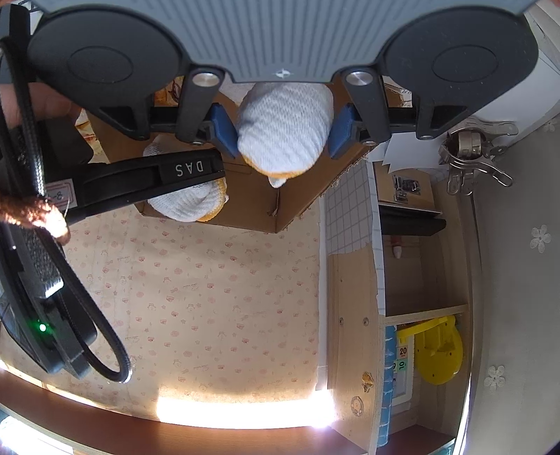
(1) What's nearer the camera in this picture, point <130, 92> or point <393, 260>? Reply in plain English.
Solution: Of point <130, 92> and point <393, 260>, nearest the camera position is point <130, 92>.
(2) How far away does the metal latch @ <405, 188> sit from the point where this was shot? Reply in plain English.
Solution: As far as I can tell, the metal latch @ <405, 188> is 391 millimeters from the camera.
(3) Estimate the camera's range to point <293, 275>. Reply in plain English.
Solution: Point <293, 275> lies at roughly 396 millimeters from the camera.
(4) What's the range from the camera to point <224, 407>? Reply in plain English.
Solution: The distance from the camera to point <224, 407> is 299 millimeters.
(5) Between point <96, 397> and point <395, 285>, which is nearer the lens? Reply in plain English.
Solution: In the depth comparison of point <395, 285> and point <96, 397>, the closer one is point <96, 397>.
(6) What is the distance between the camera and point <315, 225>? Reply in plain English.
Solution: Point <315, 225> is at a depth of 439 millimeters.
